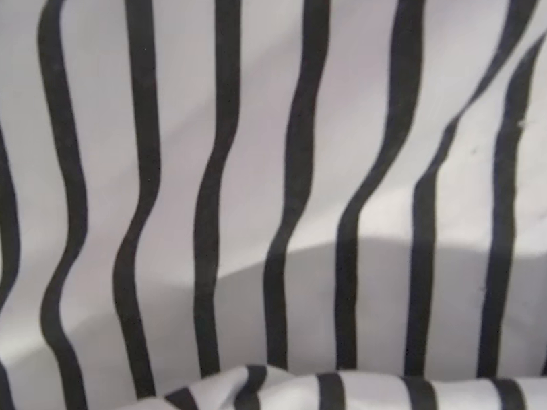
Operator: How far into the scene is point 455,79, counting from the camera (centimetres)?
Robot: 10.6 cm
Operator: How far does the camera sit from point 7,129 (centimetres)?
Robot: 10.0 cm
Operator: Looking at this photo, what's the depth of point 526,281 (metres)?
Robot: 0.127 m
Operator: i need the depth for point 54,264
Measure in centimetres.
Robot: 11.1 cm
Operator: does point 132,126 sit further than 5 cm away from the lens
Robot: yes
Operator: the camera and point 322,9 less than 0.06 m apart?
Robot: no
